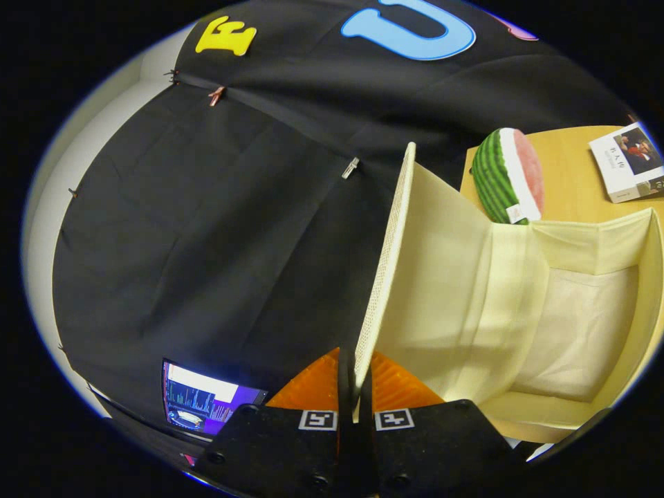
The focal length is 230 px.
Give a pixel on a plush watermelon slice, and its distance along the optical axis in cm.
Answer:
(508, 176), 31.5 cm

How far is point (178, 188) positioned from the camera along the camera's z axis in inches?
26.64

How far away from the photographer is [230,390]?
582mm

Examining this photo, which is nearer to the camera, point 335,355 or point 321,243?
point 335,355

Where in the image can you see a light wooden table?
[571, 180]

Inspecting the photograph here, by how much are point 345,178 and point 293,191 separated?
0.238 meters

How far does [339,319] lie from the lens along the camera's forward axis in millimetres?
873

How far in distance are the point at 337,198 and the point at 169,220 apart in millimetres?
670

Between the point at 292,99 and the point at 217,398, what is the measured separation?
4.311 ft

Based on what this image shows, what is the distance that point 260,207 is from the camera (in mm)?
796

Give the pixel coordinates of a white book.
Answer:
(630,162)

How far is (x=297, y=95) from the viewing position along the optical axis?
0.687 m

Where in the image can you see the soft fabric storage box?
(599, 273)

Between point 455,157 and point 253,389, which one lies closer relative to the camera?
point 253,389

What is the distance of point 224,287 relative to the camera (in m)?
0.733

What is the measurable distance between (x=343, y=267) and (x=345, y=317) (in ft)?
0.767

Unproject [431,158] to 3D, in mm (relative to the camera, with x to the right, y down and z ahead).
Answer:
(387, -421, 779)

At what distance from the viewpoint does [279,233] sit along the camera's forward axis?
0.818 m

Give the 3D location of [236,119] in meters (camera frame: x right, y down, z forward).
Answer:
(-0.420, -0.629, 0.751)

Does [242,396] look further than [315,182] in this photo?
No

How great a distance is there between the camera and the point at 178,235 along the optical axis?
676mm
